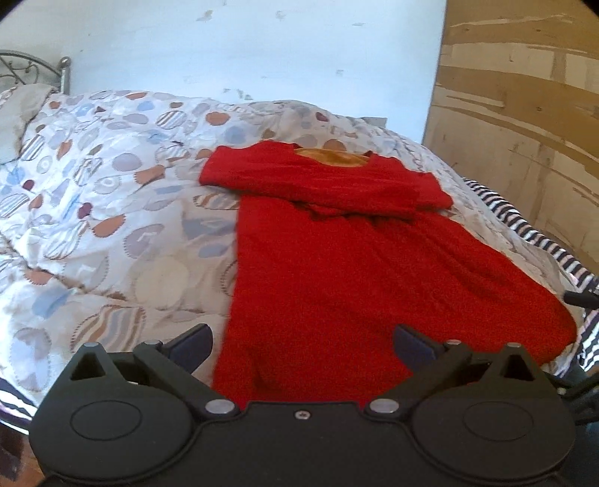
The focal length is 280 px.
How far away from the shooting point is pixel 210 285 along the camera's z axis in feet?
0.84

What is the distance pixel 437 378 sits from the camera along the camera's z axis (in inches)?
2.80

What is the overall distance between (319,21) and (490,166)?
44.11 inches

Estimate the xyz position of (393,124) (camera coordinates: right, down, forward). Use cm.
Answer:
(52.4, -78.4, 144.1)

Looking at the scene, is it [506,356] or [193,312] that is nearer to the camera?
[506,356]

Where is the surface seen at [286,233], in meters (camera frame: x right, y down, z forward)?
(-0.019, -0.028, 0.311)

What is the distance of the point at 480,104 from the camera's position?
0.97 m

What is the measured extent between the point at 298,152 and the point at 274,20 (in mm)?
1145

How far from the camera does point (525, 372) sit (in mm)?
66

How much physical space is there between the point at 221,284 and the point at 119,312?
10.3cm

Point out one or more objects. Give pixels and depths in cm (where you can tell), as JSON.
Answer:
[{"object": "white wall", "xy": [243, 49], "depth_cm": 112.9}, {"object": "grey pillow", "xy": [18, 120]}, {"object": "small red garment", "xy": [337, 270], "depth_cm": 26.9}, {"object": "quilt", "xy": [112, 209], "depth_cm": 33.4}, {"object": "metal bedpost", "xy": [65, 73]}, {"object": "striped sheet", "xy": [531, 239]}]

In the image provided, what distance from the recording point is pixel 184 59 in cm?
110.4

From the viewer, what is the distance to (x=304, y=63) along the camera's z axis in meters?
1.21

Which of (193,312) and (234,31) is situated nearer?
(193,312)

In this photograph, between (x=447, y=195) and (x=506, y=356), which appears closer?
(x=506, y=356)

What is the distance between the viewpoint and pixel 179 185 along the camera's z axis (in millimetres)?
400

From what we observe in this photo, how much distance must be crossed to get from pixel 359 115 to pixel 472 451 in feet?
5.32

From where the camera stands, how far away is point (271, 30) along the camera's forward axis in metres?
1.08
